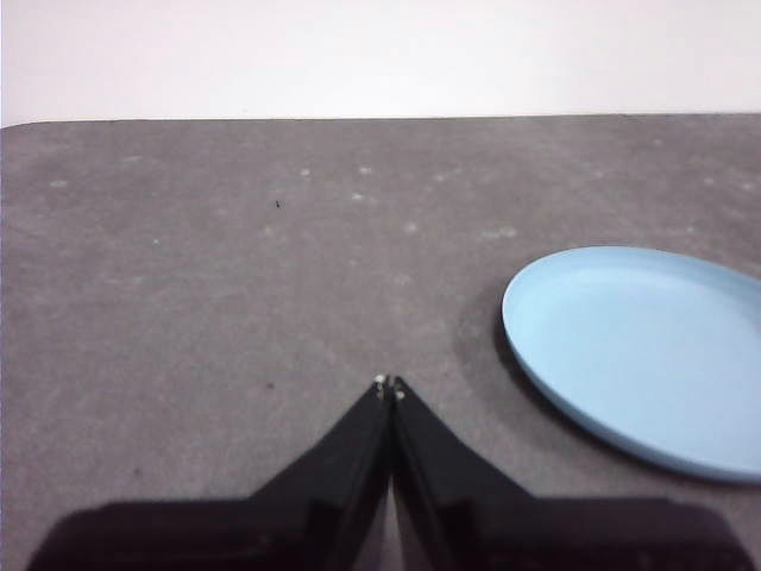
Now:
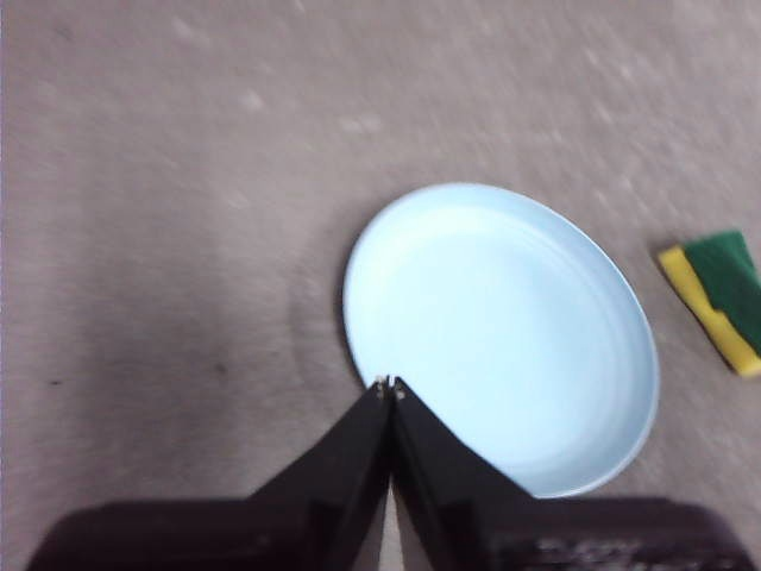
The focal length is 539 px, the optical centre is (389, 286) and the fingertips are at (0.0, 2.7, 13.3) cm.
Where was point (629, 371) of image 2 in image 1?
out of view
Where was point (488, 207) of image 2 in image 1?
[626, 265]
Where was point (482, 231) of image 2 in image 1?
[627, 285]
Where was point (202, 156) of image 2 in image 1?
[375, 258]
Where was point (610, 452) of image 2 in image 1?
out of view
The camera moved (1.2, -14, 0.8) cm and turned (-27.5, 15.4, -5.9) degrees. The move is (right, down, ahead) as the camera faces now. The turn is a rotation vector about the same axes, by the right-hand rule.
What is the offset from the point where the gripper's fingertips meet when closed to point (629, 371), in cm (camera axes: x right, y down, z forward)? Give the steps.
Match in image 1: out of view, so can't triangulate
Estimated depth ≈ 34.9 cm
Right of the camera = (x - centre x) × depth / focal length = (629 - 389) × 34.9 / 539 = 15.5 cm
Down from the camera = (y - centre y) × depth / focal length = (371 - 286) × 34.9 / 539 = 5.5 cm
Offset = (right, down, depth) - fingertips = (15.5, 5.5, 34.9) - (0.0, 2.7, 13.3) = (15.5, 2.8, 21.6) cm
Would the fingertips close on that exact spot? no
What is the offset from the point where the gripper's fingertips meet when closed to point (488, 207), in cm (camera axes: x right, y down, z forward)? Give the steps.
Match in image 1: (626, 265)
Lens distortion: small
Without the rotation = (626, 265) rotated by (27.5, -15.4, 5.9) degrees = (500, 12)
Disparity in y = 12 - 207 = -195 px
Pixels from centre = 12 - 286 = -274 px
Depth = (focal length × move down - pixels from centre × move ahead) / disparity = (539 × (-14) - (-274) × 0.8) / (-195) = (-7546 - (-219.2)) / (-195) = -7326.8 / (-195) = 37.6 cm
Right of the camera = (x - centre x) × depth / focal length = (488 - 389) × 37.6 / 539 = 6.9 cm
Down from the camera = (y - centre y) × depth / focal length = (207 - 286) × 37.6 / 539 = -5.5 cm
Offset = (right, down, depth) - fingertips = (6.9, -5.5, 37.6) - (0.0, 2.7, 13.3) = (6.9, -8.2, 24.3) cm
Would the fingertips close on that exact spot? no
